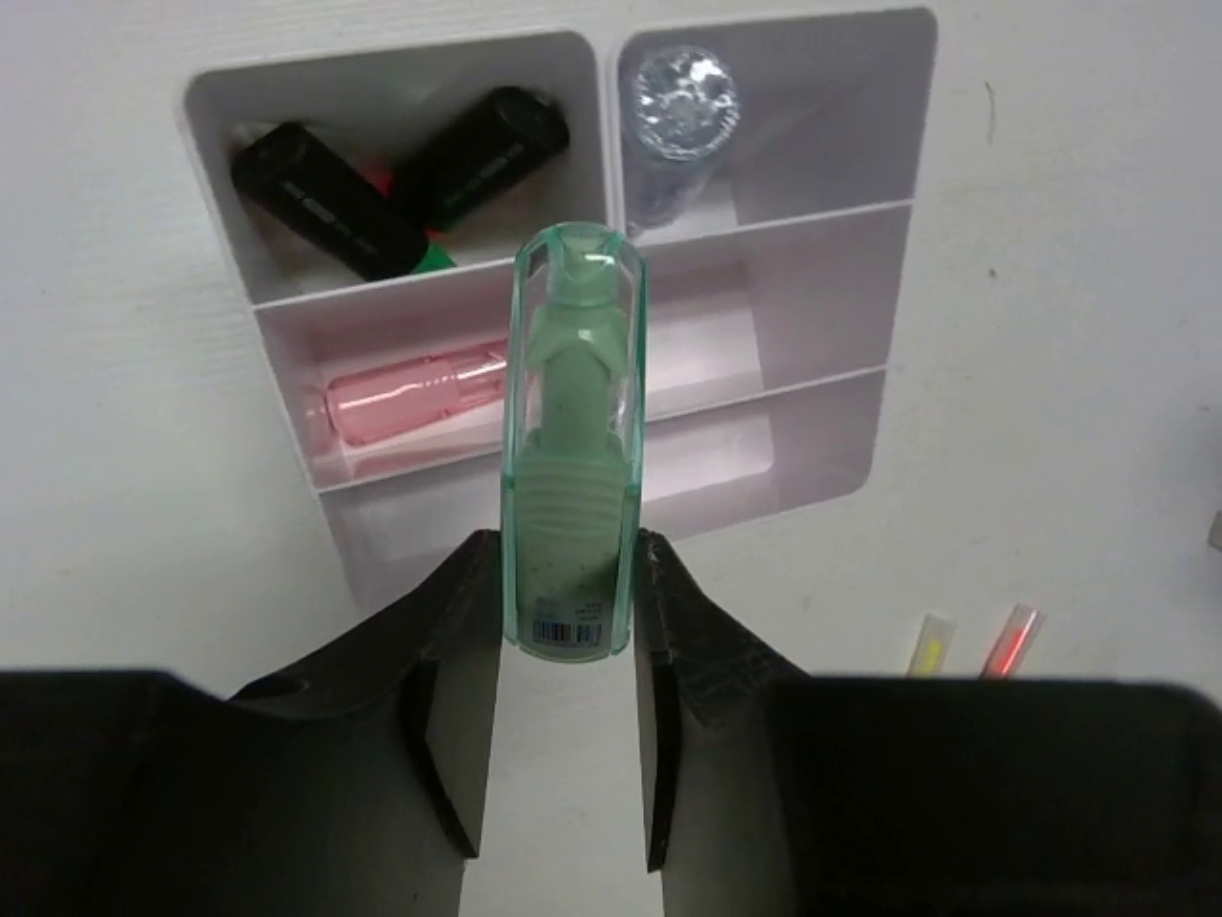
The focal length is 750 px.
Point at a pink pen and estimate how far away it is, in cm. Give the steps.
Pixel: (384, 402)
Edge pixels: (412, 362), (428, 423)
Size in pixels = sqrt((428 - 412)^2 + (423 - 362)^2) = 63 px
Real size ≈ 2.4 cm
Distance from the camera = focal length * real size / size in pixels = 750 * 2.4 / 63 = 28.6 cm
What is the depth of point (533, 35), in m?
0.173
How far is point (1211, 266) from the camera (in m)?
0.403
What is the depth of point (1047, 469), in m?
0.389
